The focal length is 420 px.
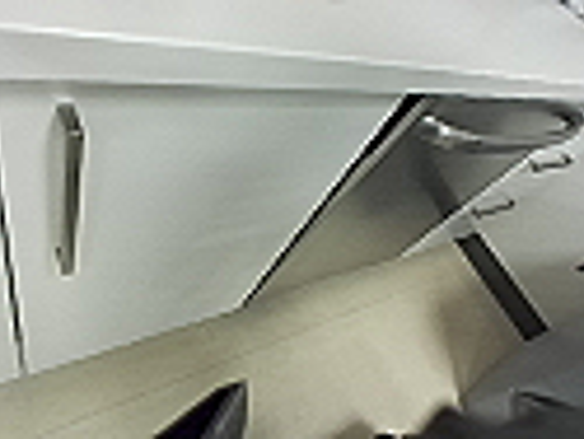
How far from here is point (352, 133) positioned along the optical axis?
590mm

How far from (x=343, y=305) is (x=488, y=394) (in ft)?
1.629

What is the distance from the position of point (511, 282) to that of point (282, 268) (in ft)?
3.652

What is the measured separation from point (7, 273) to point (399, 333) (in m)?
1.176

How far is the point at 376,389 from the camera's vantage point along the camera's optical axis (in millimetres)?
1249

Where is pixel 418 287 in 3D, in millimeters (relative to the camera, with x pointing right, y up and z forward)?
(476, -256, 1580)

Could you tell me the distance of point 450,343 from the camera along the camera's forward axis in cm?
148.6

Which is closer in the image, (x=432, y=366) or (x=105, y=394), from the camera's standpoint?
(x=105, y=394)

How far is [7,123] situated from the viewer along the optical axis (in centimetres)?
34.6

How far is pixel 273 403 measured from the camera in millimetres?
1099

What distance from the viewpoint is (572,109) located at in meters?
0.866

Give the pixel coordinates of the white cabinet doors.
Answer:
(175,198)

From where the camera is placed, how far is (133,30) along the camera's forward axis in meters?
0.299

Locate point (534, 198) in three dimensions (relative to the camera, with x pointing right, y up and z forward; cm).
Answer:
(86.4, 7.5, 147.2)

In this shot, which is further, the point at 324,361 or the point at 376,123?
the point at 324,361

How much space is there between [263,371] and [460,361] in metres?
0.735

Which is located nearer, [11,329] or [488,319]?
[11,329]

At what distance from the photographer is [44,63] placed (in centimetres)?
28.1
